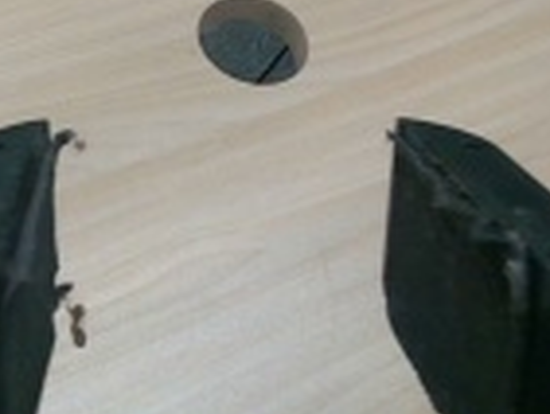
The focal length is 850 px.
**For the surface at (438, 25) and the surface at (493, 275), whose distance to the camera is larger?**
The surface at (438, 25)

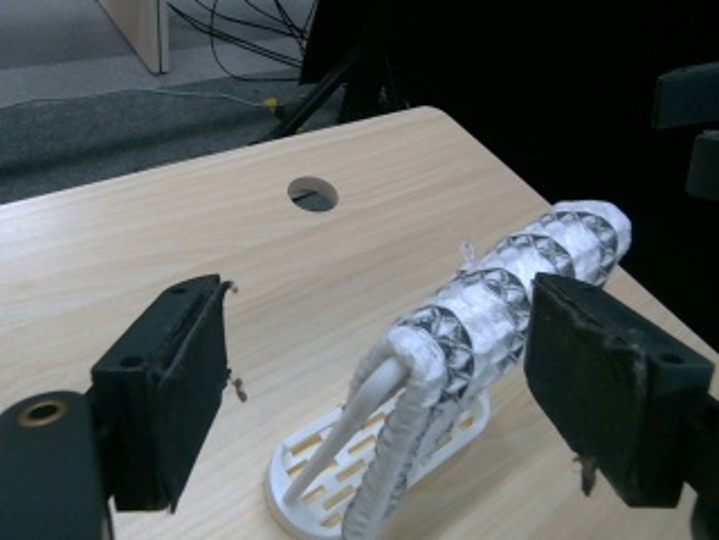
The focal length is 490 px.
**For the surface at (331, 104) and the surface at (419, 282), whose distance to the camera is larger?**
The surface at (331, 104)

